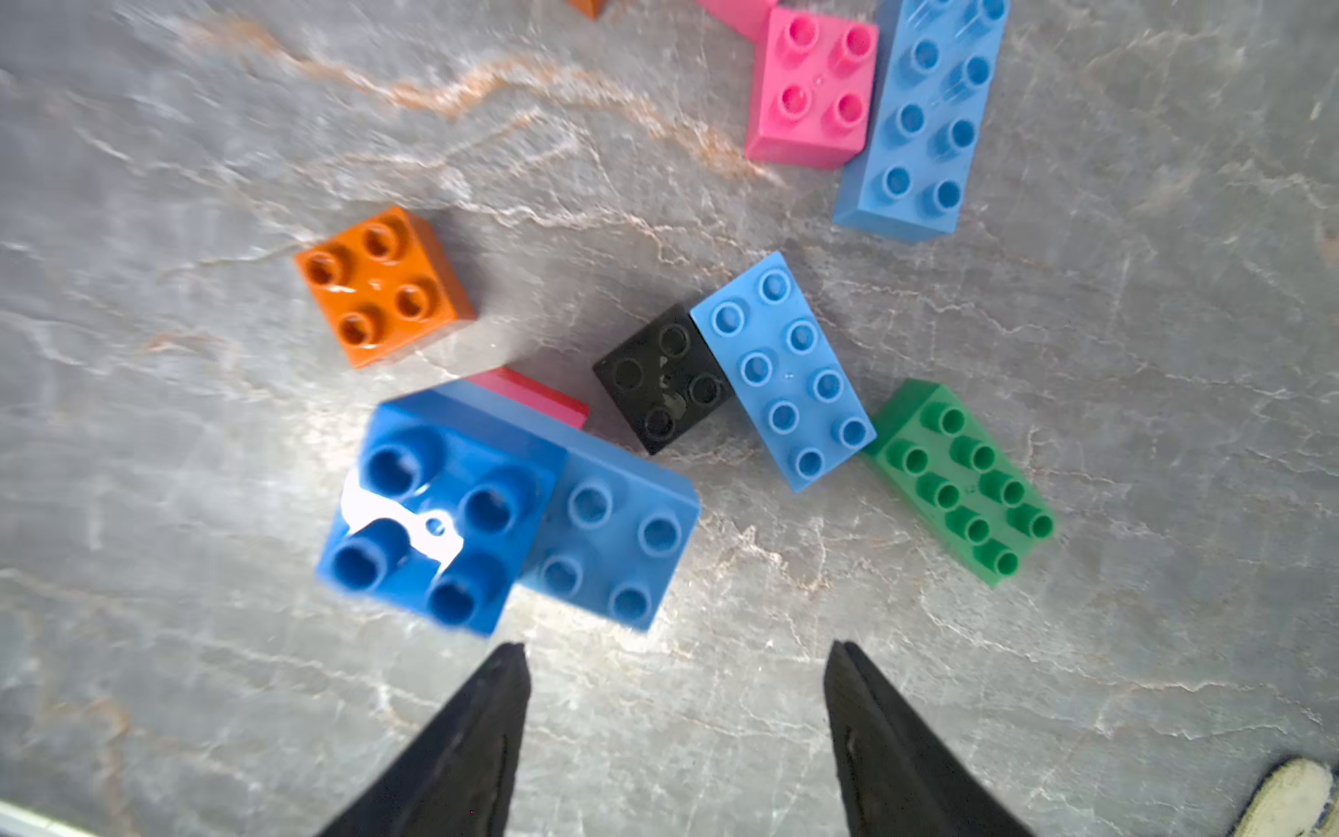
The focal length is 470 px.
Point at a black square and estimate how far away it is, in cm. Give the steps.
Location: (664, 378)
Edges: (634, 333), (697, 423)
Size in the image = √((697 - 634)² + (423 - 333)²) = 110 px
True size ≈ 3.1 cm
Distance from the camera = focal length · true size / size in the image = 470 · 3.1 / 110 = 13.2 cm
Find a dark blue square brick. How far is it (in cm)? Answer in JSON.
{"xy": [434, 521], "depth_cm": 8.4}
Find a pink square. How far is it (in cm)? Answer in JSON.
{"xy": [810, 88], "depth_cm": 13.4}
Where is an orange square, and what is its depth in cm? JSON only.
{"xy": [385, 287], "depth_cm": 12.9}
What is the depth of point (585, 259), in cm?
15.2
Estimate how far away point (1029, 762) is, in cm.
19.6
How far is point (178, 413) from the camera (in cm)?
14.6
